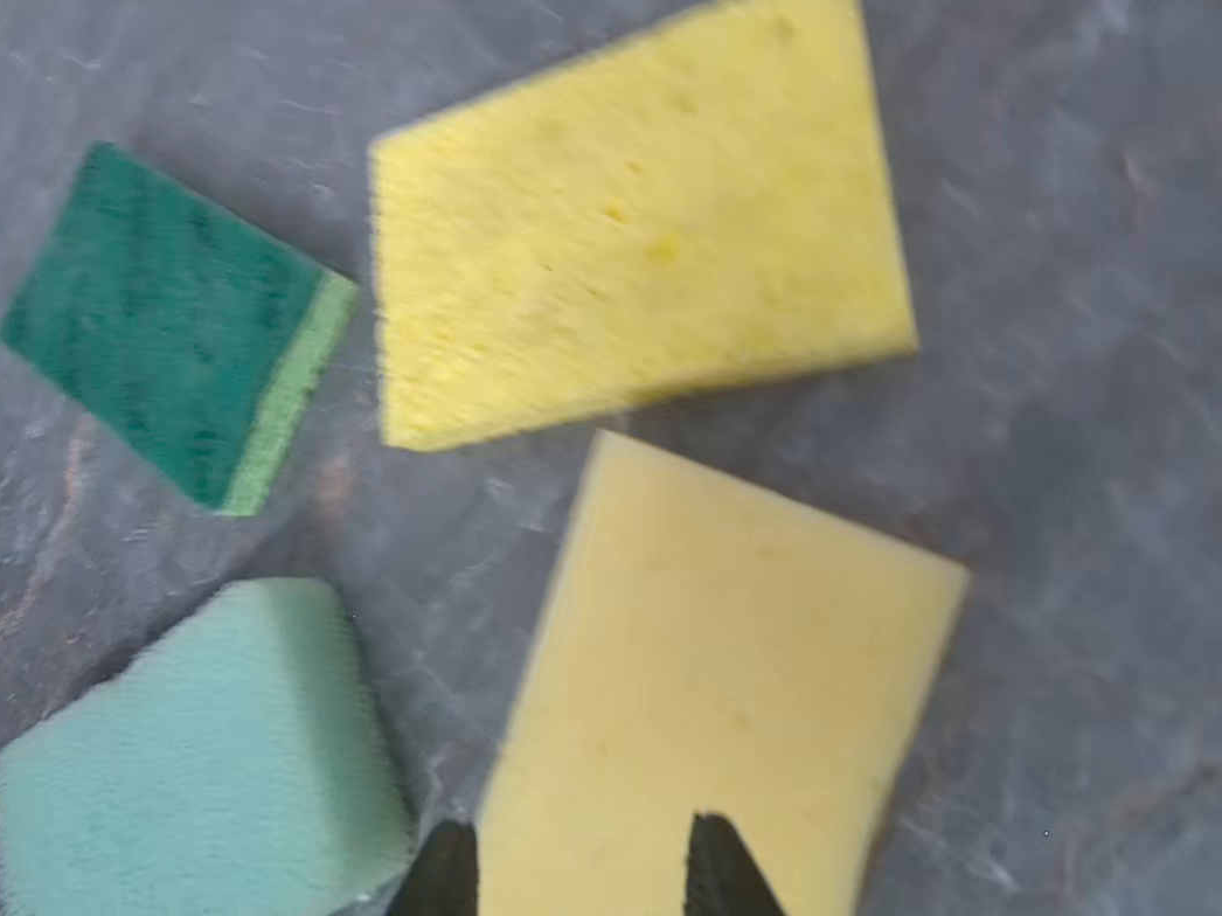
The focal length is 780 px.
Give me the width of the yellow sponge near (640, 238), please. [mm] Around 78 mm across.
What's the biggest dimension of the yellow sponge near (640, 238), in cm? Looks like 12.0 cm.
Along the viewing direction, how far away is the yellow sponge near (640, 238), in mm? Approximately 171 mm.
